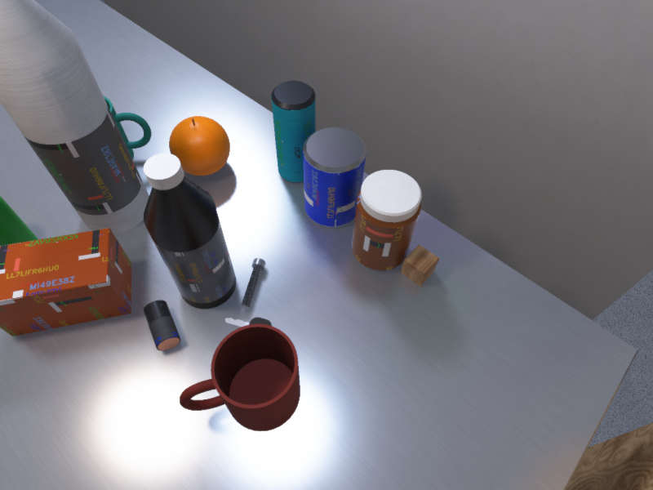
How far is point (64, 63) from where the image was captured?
1.342 ft

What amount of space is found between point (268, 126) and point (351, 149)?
0.749 ft

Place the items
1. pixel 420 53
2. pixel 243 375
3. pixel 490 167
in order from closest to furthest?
1. pixel 243 375
2. pixel 420 53
3. pixel 490 167

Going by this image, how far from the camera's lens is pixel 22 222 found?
544mm

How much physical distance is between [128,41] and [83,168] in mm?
449

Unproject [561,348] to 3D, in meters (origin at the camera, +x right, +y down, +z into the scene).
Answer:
(0.264, 0.116, 0.511)

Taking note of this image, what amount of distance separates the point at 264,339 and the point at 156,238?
0.461 ft

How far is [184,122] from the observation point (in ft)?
1.96

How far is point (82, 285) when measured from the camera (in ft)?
1.50

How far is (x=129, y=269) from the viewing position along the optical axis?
54.5 cm

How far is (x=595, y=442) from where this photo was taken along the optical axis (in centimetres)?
129.2

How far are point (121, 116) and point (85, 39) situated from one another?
1.120ft

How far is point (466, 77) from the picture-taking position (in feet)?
2.51

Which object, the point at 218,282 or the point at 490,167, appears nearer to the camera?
the point at 218,282

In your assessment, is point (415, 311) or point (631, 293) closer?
point (415, 311)

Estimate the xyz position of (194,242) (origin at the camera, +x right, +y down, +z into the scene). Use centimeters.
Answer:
(-12.2, -0.3, 42.2)

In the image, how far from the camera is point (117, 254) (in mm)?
509
